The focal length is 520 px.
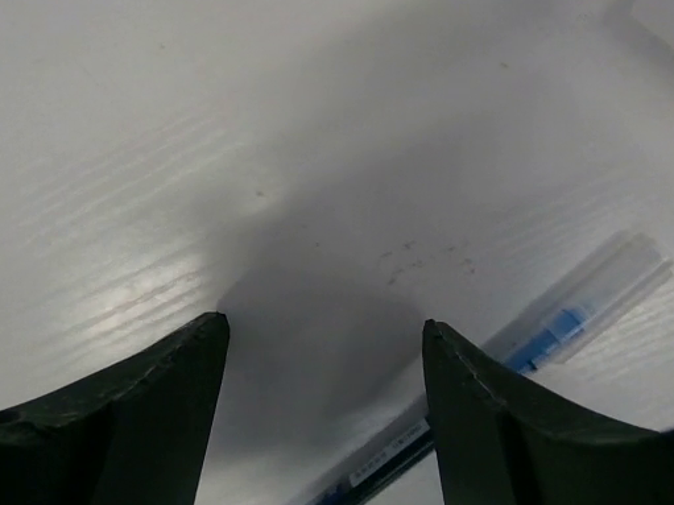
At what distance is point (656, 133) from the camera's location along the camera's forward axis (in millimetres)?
151

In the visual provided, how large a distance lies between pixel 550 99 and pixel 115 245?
0.432 feet

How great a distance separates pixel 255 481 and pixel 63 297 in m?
0.080

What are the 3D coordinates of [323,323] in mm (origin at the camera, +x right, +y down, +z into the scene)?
(-4, 21, 154)

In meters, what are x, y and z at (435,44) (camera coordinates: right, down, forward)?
(0.028, -0.058, 0.146)

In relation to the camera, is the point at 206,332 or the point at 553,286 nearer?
the point at 206,332

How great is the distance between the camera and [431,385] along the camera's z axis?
0.444ft

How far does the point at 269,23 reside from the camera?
144 mm

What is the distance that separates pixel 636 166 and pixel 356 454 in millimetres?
121

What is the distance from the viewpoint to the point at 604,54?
14.7 cm

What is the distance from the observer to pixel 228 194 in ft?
0.488

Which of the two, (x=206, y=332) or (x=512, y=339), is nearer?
(x=206, y=332)

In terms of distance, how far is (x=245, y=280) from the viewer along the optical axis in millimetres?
152

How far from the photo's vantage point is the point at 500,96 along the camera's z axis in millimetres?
148

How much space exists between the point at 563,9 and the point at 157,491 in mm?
158

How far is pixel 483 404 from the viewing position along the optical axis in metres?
0.087

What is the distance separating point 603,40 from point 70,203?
0.519 ft

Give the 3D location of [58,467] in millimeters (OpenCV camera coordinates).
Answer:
(-35, 27, 65)

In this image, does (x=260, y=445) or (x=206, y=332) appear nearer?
(x=206, y=332)

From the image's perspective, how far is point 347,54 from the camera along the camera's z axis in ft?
0.477

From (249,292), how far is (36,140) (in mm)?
73
